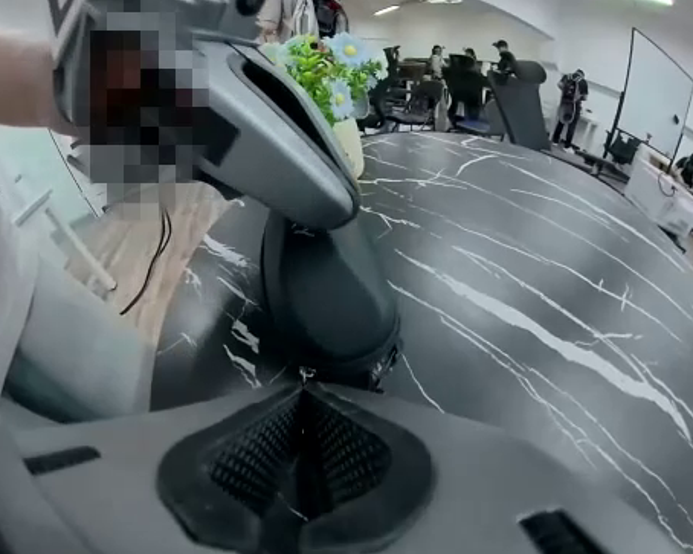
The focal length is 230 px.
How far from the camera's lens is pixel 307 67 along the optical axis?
0.569 feet

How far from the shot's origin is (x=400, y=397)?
0.117m

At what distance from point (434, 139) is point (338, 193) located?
47.3 cm

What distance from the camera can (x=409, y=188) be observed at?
278 mm

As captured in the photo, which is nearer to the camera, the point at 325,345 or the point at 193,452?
the point at 193,452

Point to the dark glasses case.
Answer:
(325, 278)

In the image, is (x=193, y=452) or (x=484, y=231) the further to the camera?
(x=484, y=231)

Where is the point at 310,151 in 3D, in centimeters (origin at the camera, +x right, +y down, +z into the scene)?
(-1.3, -5.0, 8.5)

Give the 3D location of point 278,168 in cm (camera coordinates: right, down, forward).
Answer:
(-2.4, -4.1, 7.8)

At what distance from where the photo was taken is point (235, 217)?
0.794ft

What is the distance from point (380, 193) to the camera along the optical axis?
0.271 meters

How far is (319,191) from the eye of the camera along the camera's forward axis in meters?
0.087

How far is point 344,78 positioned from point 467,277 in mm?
202

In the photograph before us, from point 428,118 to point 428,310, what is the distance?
307.5 cm

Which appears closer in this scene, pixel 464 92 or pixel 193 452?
pixel 193 452

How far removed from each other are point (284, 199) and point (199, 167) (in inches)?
1.53

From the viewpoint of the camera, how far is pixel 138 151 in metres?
0.079

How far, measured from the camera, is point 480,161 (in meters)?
0.359
